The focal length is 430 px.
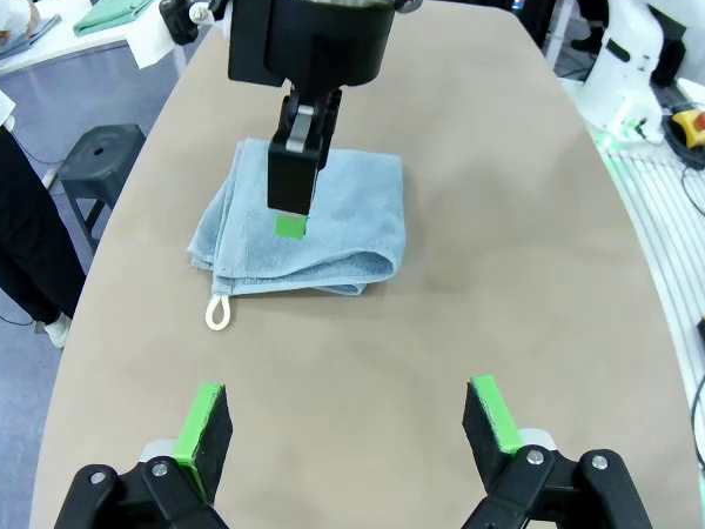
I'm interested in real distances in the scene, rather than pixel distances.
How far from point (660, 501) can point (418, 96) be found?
1.789ft

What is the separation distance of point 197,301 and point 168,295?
0.032 m

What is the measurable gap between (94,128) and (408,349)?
1.423 meters

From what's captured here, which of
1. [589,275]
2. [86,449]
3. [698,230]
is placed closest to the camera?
[86,449]

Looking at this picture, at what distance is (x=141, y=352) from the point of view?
1.102ft

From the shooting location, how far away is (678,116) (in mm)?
722

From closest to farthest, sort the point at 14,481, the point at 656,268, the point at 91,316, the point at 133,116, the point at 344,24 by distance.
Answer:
the point at 344,24 < the point at 91,316 < the point at 656,268 < the point at 14,481 < the point at 133,116

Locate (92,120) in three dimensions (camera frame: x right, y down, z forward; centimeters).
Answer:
(-144.5, -81.1, 197.5)

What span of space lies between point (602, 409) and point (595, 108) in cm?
65.7

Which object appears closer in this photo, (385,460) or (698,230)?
(385,460)

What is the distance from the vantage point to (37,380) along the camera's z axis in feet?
3.850

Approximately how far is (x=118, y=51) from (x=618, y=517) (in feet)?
10.848

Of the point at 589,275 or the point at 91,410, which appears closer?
the point at 91,410

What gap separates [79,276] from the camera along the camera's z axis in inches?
39.68

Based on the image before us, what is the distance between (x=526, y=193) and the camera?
44.6 cm

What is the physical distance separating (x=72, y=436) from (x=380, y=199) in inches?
14.52

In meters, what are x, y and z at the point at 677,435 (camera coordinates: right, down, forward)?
(0.302, 0.156, 0.289)

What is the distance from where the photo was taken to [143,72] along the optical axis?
2231 millimetres

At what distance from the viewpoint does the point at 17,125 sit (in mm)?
2023

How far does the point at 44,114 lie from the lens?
205.1 cm

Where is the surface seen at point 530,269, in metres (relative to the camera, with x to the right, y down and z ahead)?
(0.172, 0.005, 0.389)

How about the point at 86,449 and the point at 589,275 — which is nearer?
the point at 86,449

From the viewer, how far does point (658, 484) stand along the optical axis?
26.6 centimetres
